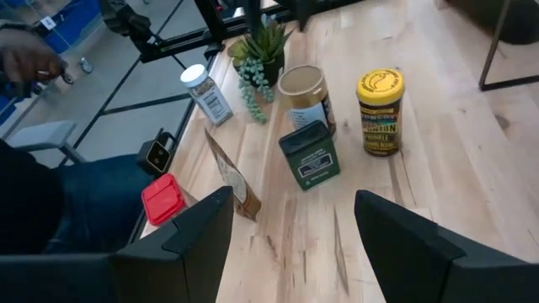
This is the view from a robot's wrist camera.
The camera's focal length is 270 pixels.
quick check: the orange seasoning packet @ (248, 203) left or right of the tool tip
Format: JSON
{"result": "left"}
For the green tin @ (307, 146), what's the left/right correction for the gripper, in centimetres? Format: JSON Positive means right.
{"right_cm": 3.0}
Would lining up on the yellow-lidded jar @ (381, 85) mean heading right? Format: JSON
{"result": true}
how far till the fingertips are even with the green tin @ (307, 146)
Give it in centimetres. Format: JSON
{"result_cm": 19.6}
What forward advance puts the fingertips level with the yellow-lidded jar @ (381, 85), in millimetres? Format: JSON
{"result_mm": 197}
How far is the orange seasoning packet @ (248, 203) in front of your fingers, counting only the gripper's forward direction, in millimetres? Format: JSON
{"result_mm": 199}
